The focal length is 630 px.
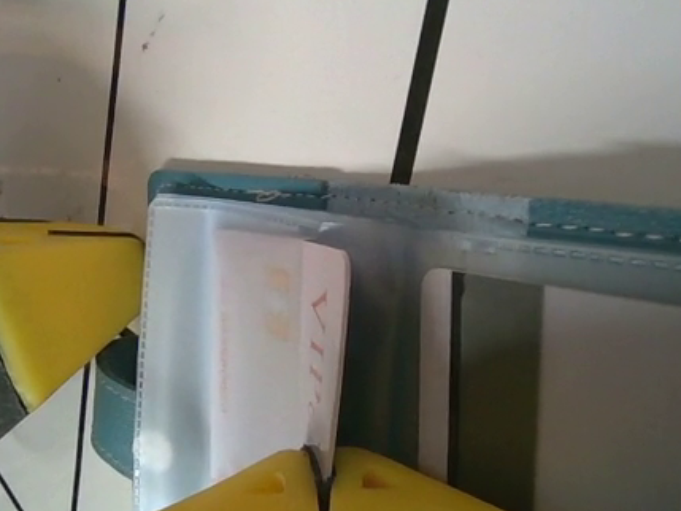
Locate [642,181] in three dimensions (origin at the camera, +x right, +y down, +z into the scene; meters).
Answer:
(0.036, -0.009, 0.076)

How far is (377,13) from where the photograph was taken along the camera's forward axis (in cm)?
10.2

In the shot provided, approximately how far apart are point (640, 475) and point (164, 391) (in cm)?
8.8

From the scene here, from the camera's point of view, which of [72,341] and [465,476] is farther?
[72,341]

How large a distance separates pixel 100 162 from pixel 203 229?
2.58 inches

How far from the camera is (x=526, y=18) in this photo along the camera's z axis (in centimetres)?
8.5

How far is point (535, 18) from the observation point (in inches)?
3.29

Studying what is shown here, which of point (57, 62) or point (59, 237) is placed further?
point (57, 62)

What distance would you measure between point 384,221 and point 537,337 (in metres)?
0.029

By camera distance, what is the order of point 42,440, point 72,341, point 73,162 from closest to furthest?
point 72,341 < point 73,162 < point 42,440

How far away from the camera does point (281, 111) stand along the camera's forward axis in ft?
0.389

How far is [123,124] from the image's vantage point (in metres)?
0.161

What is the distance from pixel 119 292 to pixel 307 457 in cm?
7.2

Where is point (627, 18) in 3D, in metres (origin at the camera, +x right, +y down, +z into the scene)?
(0.034, -0.028, 0.076)

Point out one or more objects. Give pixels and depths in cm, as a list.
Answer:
- white VIP card (281, 346): 10.5 cm

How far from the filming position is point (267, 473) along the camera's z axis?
0.081m

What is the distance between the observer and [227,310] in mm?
117

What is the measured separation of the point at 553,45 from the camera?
0.082m
